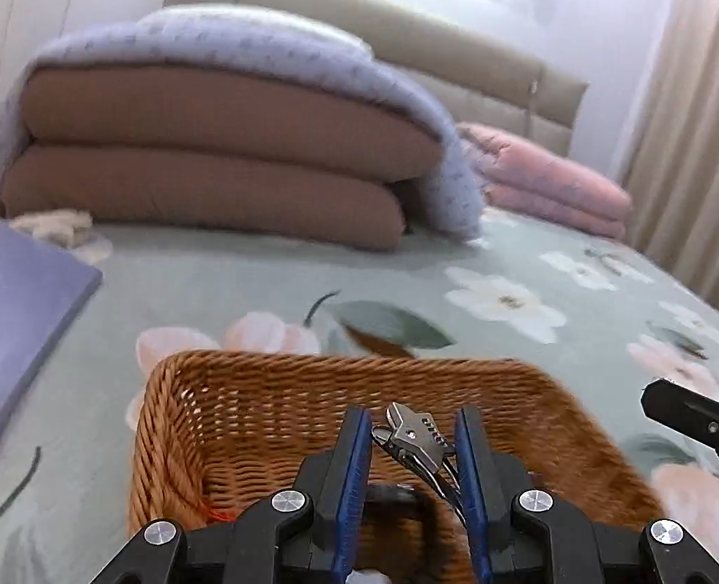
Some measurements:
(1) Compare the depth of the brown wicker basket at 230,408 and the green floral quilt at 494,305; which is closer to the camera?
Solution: the brown wicker basket
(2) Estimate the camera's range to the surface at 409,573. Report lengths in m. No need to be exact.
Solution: ~0.17 m
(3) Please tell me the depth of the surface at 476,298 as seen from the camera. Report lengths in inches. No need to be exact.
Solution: ~23 in
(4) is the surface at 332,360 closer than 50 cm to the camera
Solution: yes
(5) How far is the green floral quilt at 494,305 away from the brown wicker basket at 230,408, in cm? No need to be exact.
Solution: ~43 cm
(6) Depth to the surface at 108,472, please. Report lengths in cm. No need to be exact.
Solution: ~22 cm
